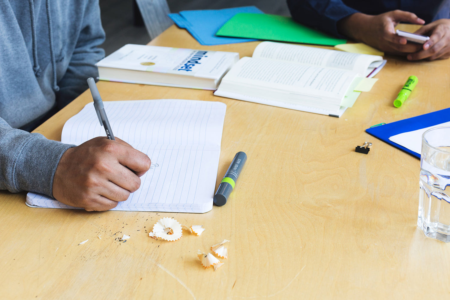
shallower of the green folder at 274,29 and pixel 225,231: pixel 225,231
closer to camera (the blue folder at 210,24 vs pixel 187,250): pixel 187,250
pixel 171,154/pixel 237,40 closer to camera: pixel 171,154
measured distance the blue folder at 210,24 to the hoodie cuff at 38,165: 699 mm
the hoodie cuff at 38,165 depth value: 647 mm
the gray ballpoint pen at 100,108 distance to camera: 649 mm
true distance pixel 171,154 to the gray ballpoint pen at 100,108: 120 mm
